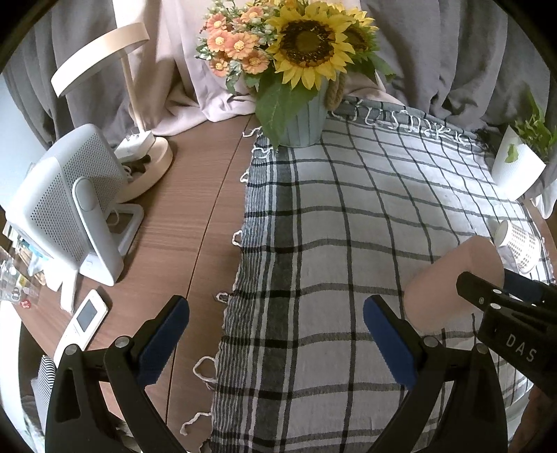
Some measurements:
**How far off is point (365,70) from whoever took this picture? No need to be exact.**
11 inches

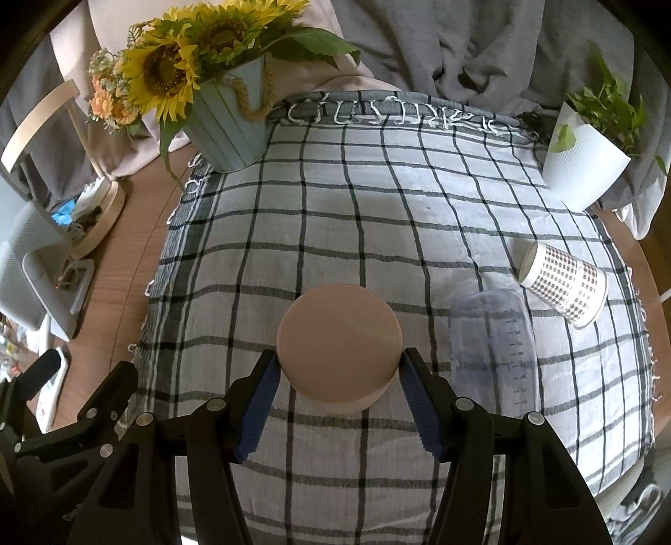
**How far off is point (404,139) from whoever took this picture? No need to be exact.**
14 inches

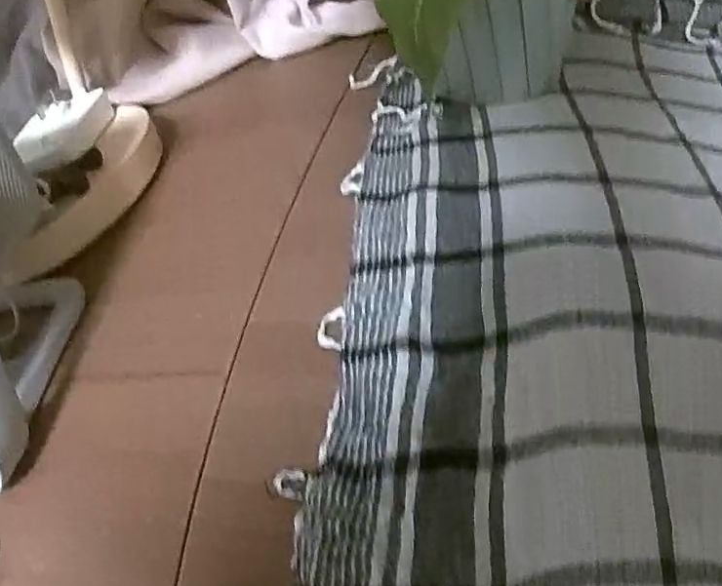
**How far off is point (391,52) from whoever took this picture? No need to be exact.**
19 inches

